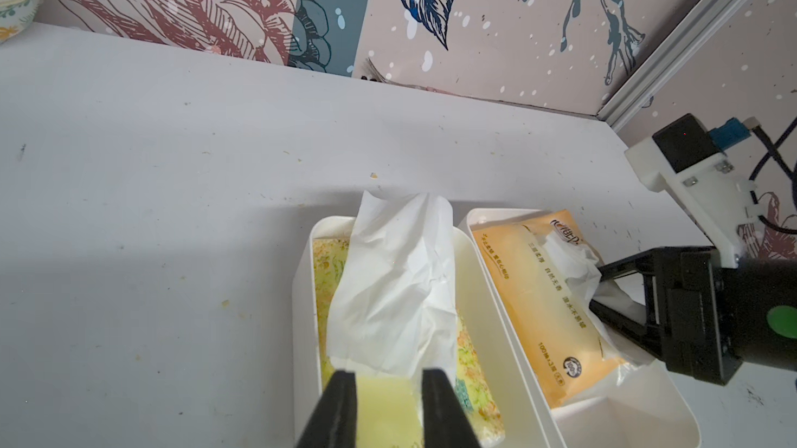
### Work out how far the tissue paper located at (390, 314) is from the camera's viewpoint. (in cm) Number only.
20.2

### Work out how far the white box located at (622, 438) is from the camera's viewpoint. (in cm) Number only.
28.7

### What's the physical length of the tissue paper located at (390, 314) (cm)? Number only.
10.7

